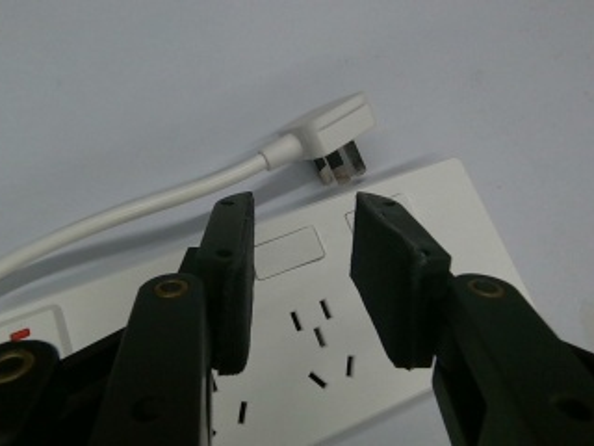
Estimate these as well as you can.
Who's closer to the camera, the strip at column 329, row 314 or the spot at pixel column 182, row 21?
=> The strip at column 329, row 314.
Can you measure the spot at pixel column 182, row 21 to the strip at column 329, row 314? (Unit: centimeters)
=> Roughly 17.0 cm.
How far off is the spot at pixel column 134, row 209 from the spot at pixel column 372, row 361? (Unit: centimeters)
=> Roughly 11.2 cm.
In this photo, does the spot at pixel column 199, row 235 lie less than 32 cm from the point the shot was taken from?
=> Yes.
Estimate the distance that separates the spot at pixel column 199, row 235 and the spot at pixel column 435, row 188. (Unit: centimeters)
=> Roughly 10.8 cm.
